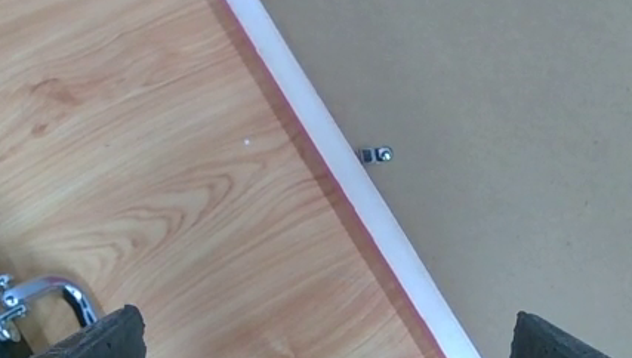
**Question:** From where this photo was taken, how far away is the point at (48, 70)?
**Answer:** 33.0 cm.

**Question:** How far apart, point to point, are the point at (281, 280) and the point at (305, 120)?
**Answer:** 8.0 cm.

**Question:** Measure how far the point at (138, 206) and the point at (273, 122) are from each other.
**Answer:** 7.9 cm.

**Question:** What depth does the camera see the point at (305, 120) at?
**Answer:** 32.0 cm.

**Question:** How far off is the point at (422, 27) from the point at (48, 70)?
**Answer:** 19.1 cm.

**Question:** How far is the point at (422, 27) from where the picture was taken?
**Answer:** 34.0 cm.

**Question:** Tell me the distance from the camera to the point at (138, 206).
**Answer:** 31.9 cm.

